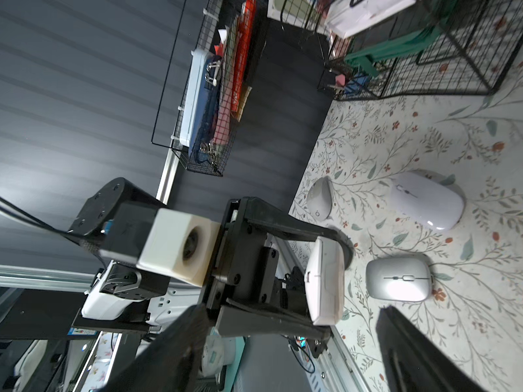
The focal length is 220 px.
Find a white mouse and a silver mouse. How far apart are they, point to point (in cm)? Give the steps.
White mouse: at (419, 198), depth ≈ 31.3 cm
Silver mouse: at (398, 276), depth ≈ 31.3 cm
Difference across the image ≈ 10.9 cm
Depth difference = 31.3 - 31.3 = 0.0 cm
Total distance = √(difference across the image² + depth difference²) = √(10.9² + 0.0²) = 10.9 cm
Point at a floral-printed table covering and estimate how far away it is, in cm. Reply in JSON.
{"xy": [520, 149], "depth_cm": 24.7}
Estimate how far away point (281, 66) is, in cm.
61.9
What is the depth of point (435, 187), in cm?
30.0
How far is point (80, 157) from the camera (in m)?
0.539
